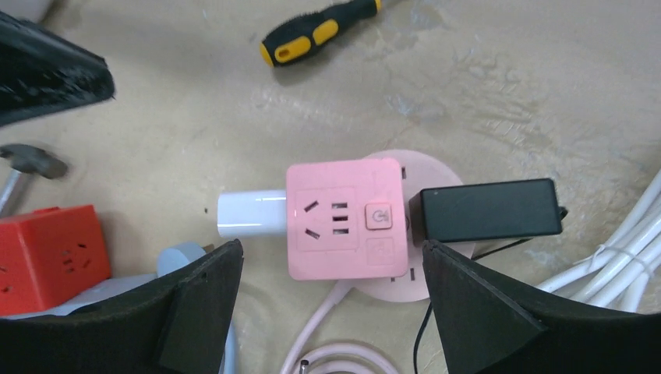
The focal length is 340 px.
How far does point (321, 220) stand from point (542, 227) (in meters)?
0.112

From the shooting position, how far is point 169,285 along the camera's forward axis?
0.305ft

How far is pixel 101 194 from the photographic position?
0.914ft

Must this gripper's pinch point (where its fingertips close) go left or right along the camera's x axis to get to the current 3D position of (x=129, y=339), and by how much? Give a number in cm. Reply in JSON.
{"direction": "left", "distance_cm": 4.0}

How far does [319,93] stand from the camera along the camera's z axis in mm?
273

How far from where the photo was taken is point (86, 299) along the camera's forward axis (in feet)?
0.726

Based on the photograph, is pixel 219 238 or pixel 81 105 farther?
pixel 219 238

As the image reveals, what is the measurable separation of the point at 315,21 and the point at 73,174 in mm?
239

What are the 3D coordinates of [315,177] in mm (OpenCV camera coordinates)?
(-11, -7, 171)

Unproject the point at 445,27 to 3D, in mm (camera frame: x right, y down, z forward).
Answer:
(88, -133, 271)

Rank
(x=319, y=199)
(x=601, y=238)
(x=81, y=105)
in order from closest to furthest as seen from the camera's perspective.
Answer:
1. (x=81, y=105)
2. (x=319, y=199)
3. (x=601, y=238)

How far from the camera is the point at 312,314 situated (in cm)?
24.6

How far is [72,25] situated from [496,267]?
0.421 metres

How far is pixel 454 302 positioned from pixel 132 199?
10.45 inches

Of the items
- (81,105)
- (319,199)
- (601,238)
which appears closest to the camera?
(81,105)

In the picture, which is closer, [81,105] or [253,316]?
[81,105]

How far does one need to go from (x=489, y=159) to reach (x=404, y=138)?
0.064m

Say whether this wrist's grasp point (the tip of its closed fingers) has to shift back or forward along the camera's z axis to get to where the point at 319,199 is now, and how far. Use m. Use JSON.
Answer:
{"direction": "forward", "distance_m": 0.021}

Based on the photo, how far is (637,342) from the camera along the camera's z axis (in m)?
0.048

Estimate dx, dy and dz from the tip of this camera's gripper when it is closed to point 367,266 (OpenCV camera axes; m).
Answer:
(0.016, 0.010, 0.013)

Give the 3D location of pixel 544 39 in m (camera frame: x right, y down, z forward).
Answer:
(0.162, -0.119, 0.261)

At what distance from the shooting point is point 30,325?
0.152 ft

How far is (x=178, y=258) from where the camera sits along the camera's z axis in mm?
214

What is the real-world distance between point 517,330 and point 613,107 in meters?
0.256

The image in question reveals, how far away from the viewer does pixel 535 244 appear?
0.237 meters

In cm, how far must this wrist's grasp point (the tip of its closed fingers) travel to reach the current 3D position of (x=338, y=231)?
1.9
